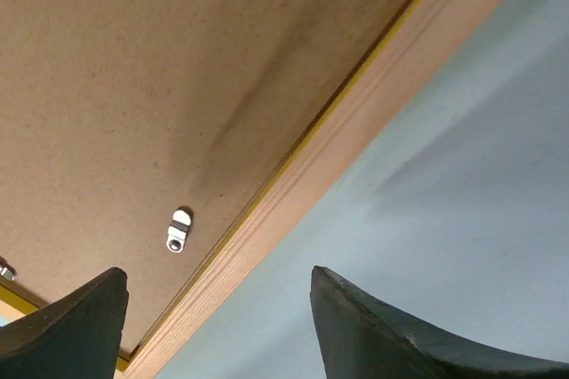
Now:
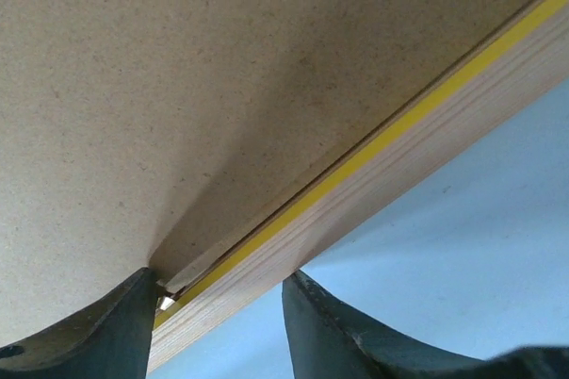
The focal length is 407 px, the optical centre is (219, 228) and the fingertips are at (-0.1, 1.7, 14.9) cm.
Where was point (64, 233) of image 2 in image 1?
[115, 197]
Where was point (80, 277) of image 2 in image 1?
[133, 238]
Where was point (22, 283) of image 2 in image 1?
[89, 248]
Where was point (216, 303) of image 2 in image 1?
[244, 248]
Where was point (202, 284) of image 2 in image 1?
[231, 233]
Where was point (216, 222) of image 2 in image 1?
[237, 172]
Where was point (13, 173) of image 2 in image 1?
[71, 149]
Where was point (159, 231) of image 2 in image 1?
[190, 185]
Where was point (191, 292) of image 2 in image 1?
[223, 241]
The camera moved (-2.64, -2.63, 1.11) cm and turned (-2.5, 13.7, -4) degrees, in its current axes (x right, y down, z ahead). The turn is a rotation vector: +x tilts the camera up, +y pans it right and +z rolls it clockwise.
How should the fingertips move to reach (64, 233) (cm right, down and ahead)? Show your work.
In image 1: (115, 197)
Lens distortion: small
Without the rotation = (115, 197) rotated by (2.5, -13.7, 4) degrees = (5, 164)
Shift in y = 164 - 233 = -69 px
Pixels from centre = 164 - 228 = -64 px
Depth = (focal length * move down - pixels from centre * move ahead) / shift = (407 * (-2.63) - (-64) * 1.11) / (-69) = (-1070.41 - (-71.04)) / (-69) = -999.37 / (-69) = 14.5 cm
Right of the camera = (x - centre x) * depth / focal length = (64 - 219) * 14.5 / 407 = -5.5 cm
Down from the camera = (y - centre y) * depth / focal length = (233 - 228) * 14.5 / 407 = 0.2 cm
From the fingertips = (right, down, depth) - fingertips = (-5.5, 0.2, 14.5) - (-0.1, 1.7, 14.9) = (-5.4, -1.5, -0.4) cm
Between the fingers? no
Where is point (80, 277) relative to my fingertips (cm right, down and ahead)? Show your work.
In image 1: (133, 238)
Lens distortion: small
Without the rotation = (133, 238) rotated by (2.5, -13.7, 4) degrees = (24, 210)
Shift in y = 210 - 277 = -67 px
Pixels from centre = 210 - 228 = -18 px
Depth = (focal length * move down - pixels from centre * move ahead) / shift = (407 * (-2.63) - (-18) * 1.11) / (-67) = (-1070.41 - (-19.98)) / (-67) = -1050.43 / (-67) = 15.7 cm
Right of the camera = (x - centre x) * depth / focal length = (80 - 219) * 15.7 / 407 = -5.4 cm
Down from the camera = (y - centre y) * depth / focal length = (277 - 228) * 15.7 / 407 = 1.9 cm
From the fingertips = (right, down, depth) - fingertips = (-5.4, 1.9, 15.7) - (-0.1, 1.7, 14.9) = (-5.3, 0.2, 0.8) cm
Between the fingers? no
